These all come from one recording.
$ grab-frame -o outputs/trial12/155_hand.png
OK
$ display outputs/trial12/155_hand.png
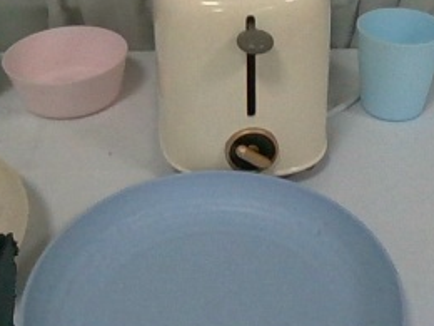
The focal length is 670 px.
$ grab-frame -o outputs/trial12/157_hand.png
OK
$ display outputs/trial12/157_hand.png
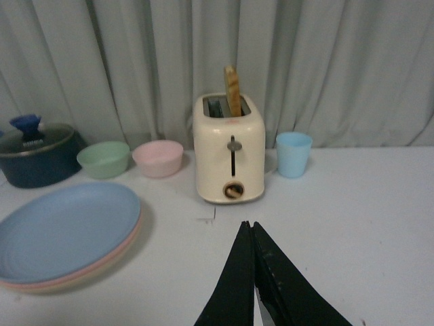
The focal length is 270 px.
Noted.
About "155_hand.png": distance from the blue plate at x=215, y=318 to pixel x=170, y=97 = 7 inches
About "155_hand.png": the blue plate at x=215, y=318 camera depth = 17 inches
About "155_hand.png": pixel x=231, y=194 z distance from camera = 19 inches
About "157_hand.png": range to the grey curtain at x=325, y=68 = 23 inches
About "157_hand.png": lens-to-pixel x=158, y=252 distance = 17 inches
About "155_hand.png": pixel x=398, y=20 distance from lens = 24 inches
